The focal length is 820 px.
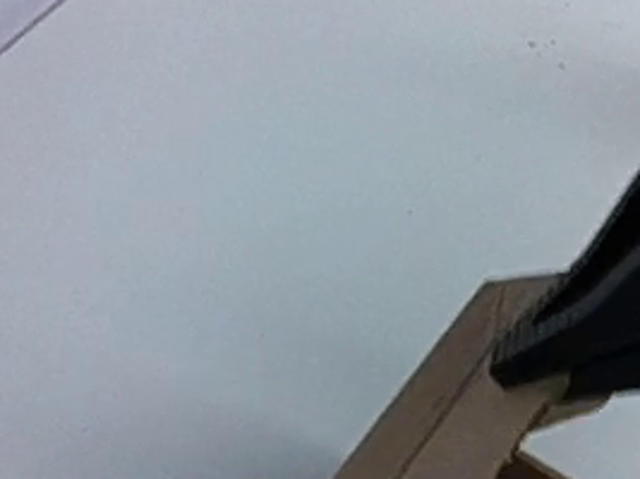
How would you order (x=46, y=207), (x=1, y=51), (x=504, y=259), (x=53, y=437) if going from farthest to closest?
1. (x=1, y=51)
2. (x=46, y=207)
3. (x=504, y=259)
4. (x=53, y=437)

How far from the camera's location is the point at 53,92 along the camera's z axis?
0.615 meters

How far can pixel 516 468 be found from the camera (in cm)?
32.7

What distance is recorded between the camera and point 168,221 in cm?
51.0

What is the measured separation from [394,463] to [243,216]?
0.328 m

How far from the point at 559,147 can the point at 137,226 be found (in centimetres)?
28.1

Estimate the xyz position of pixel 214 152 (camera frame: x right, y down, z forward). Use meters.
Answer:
(-0.072, -0.059, 0.551)

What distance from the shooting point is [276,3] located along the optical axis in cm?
67.4

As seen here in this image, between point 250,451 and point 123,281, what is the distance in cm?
14.0

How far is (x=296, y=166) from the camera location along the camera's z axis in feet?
1.756

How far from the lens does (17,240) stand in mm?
510

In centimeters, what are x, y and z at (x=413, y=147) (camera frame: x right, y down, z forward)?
(6.2, -6.1, 54.0)

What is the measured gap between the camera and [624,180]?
50.8 cm

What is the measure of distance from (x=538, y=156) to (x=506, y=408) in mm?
368

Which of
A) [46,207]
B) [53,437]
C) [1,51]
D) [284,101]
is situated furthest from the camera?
[1,51]

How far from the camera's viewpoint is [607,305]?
6.32 inches

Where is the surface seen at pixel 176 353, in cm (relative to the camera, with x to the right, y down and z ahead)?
(-8.0, 6.1, 44.3)

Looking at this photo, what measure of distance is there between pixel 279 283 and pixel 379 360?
78 millimetres

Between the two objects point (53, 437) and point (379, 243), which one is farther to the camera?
point (379, 243)

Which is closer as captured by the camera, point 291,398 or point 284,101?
point 291,398

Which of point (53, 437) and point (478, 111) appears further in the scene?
point (478, 111)

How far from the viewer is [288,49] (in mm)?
627

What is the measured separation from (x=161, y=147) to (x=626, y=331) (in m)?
0.442
